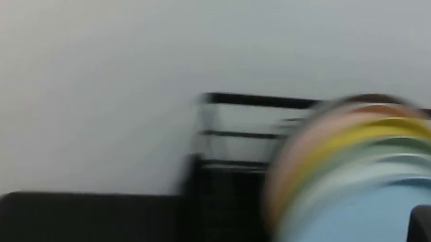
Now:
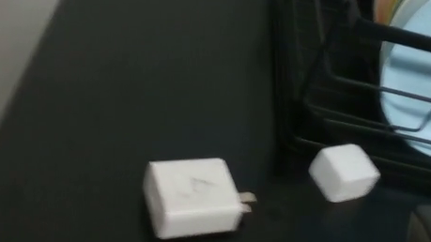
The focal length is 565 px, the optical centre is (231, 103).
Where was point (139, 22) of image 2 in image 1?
out of view
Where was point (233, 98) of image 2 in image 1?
out of view
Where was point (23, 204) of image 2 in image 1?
out of view
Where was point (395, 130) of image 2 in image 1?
out of view
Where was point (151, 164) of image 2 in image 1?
out of view
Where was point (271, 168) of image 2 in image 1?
out of view
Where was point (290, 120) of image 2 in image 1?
out of view
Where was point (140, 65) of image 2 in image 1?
out of view
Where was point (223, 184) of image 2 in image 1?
out of view
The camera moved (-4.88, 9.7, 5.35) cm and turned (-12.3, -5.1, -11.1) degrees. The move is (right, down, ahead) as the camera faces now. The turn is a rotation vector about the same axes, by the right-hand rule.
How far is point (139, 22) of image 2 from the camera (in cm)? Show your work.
Match in image 1: out of view, so can't triangulate
Depth ~ 56.7 cm
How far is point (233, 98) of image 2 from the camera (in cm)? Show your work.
Match in image 1: out of view, so can't triangulate
Depth ~ 51.2 cm
